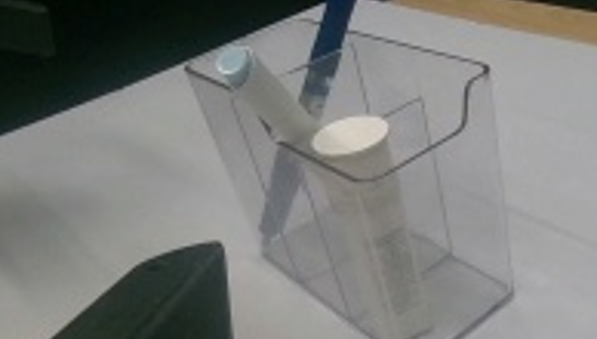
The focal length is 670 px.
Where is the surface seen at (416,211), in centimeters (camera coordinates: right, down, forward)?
(4.0, 1.4, 22.1)

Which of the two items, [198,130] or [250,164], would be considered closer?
[250,164]

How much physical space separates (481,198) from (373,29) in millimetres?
396

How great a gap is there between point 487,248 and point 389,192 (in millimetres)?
60

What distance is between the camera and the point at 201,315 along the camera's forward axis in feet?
0.24

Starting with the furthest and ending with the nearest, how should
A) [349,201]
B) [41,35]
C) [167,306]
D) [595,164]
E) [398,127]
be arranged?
[41,35], [595,164], [398,127], [349,201], [167,306]

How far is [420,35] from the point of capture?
56.9 cm

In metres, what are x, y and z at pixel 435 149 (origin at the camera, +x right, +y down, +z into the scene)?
(0.045, -0.007, 0.216)

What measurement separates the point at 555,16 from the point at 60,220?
435mm

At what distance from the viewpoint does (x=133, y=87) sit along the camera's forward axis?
24.57 inches

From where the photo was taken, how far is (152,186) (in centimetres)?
44.8

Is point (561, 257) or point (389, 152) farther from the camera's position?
point (561, 257)

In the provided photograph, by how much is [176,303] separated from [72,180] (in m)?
0.44

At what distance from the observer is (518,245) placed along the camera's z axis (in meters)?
0.30

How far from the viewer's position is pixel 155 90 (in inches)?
23.82

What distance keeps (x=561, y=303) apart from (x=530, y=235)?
0.162 feet

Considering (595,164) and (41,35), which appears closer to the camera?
(595,164)

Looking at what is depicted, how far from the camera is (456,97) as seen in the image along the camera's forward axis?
0.24m

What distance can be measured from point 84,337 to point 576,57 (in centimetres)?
45.2

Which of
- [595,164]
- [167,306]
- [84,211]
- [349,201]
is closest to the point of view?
[167,306]

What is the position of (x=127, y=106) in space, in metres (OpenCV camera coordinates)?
(-0.135, -0.050, 0.586)

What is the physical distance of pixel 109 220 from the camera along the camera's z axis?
0.42m

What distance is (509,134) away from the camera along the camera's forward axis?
38.5 centimetres
